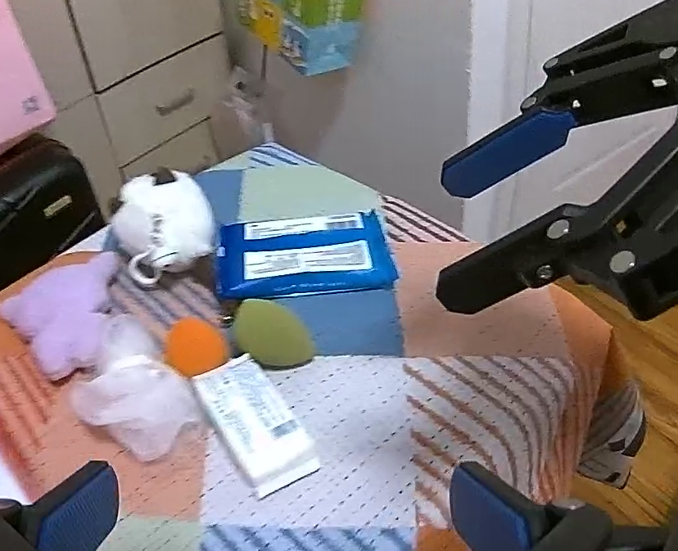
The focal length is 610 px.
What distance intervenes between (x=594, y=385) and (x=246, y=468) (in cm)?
24.4

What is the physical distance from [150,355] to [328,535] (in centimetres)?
14.8

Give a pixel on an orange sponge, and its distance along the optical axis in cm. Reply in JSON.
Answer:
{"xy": [196, 347], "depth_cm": 37.1}

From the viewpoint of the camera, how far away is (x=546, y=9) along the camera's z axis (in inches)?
36.45

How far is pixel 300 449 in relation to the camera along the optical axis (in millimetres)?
332

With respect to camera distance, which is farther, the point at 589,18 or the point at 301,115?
the point at 301,115

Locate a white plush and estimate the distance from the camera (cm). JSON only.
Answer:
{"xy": [163, 224], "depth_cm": 43.4}

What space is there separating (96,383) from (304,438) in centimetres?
12.5

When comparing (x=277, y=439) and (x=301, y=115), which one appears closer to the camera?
(x=277, y=439)

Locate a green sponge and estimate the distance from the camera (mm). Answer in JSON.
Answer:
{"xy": [272, 335], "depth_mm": 387}

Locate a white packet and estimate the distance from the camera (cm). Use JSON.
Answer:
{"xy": [255, 425], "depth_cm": 34.0}

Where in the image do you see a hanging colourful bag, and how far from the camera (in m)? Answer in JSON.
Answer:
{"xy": [300, 7], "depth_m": 0.921}

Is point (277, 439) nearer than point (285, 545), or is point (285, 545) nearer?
point (285, 545)

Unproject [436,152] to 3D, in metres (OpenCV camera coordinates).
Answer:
(0.172, -0.216, 1.054)

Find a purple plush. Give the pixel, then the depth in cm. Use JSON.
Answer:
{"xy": [63, 322], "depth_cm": 39.7}

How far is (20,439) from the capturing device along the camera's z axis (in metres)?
0.360

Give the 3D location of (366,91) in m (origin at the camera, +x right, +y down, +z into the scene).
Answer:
(0.055, -0.339, 1.094)

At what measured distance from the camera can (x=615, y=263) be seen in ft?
0.451

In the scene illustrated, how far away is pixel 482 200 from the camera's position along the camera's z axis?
1.091m

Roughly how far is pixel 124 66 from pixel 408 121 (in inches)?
22.80

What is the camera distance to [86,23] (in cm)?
103.0

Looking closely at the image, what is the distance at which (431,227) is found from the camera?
0.503 meters

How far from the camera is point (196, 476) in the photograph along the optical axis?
339 mm
